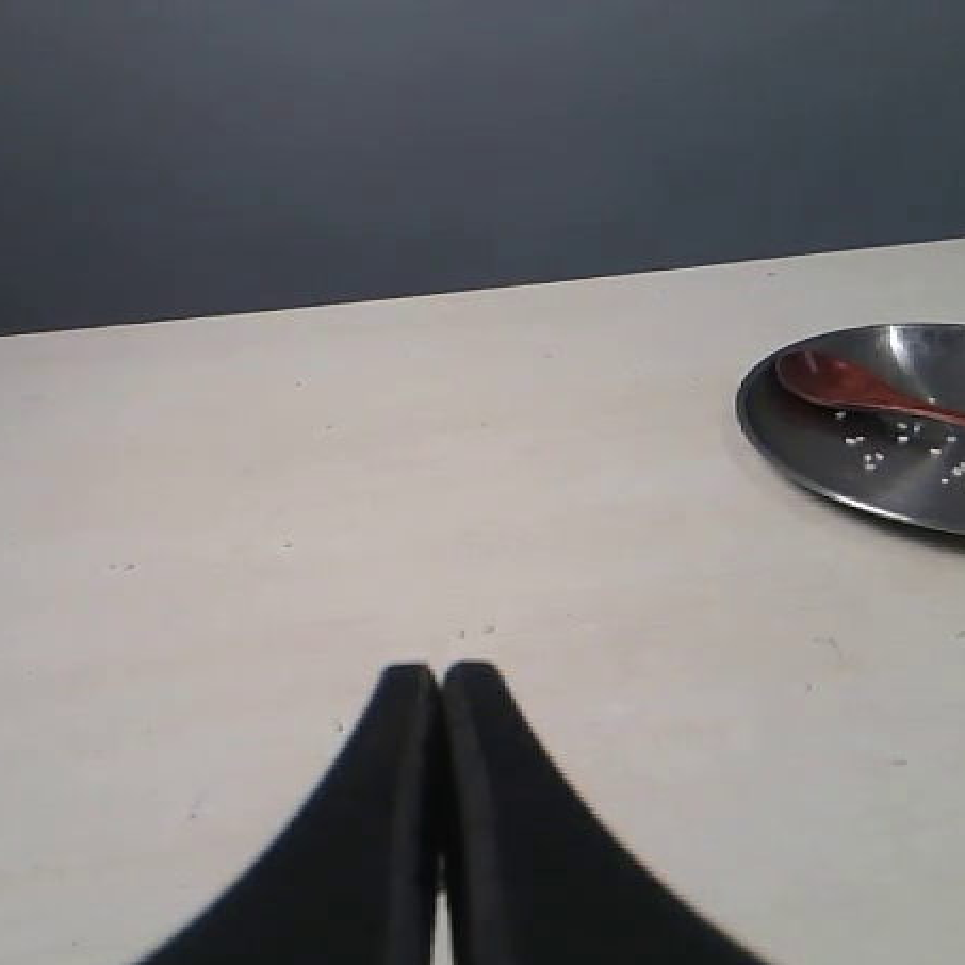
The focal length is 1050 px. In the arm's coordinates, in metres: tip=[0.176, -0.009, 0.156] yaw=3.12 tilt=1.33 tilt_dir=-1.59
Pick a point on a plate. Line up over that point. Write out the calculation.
Plate: at (925, 473)
Going straight down, the gripper lands: below the image
Gap right in the image ≈ 0.223 m
Gap up in the image ≈ 0.316 m
Image right, in the arm's axes = (cos(yaw), sin(yaw)) = (cos(3.12), sin(3.12)) = (-1.000, 0.022)
Image up, in the arm's axes = (-sin(yaw), cos(yaw)) = (-0.022, -1.000)
Move = gap right × image right + gap up × image up = 0.223 × (-1.000, 0.022) + 0.316 × (-0.022, -1.000) = (-0.230, -0.311) m
Goal = tip + move = (0.176, -0.009) + (-0.230, -0.311) = (-0.054, -0.320) m
Distance to move = √((-0.230)² + (-0.311)²) = 0.387 m
Lined up before moving (within 0.02 m)? 0.387 ≥ 0.02, so no
